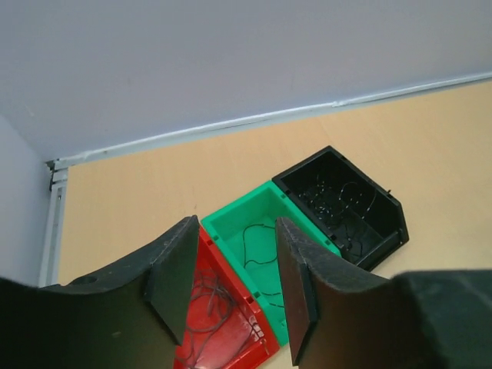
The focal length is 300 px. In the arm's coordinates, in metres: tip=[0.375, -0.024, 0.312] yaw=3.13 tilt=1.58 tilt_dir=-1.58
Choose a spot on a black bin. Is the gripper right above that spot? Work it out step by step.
Black bin: at (347, 205)
Going straight down, the gripper lands at: (250, 343)
Error right in the picture: about 0.162 m
Error up in the picture: about 0.211 m
Picture right, in the arm's axes = (cos(yaw), sin(yaw)) = (cos(3.13), sin(3.13)) = (-1.000, 0.012)
Picture up, in the arm's axes = (-sin(yaw), cos(yaw)) = (-0.012, -1.000)
Move = error right * picture right + error up * picture up = 0.162 * (-1.000, 0.012) + 0.211 * (-0.012, -1.000) = (-0.165, -0.209) m
Target = tip + move = (0.375, -0.024) + (-0.165, -0.209) = (0.210, -0.233) m
Length of the move = sqrt((-0.165)^2 + (-0.209)^2) = 0.266 m
Lined up (within 0.02 m)? 0.266 >= 0.02, so no
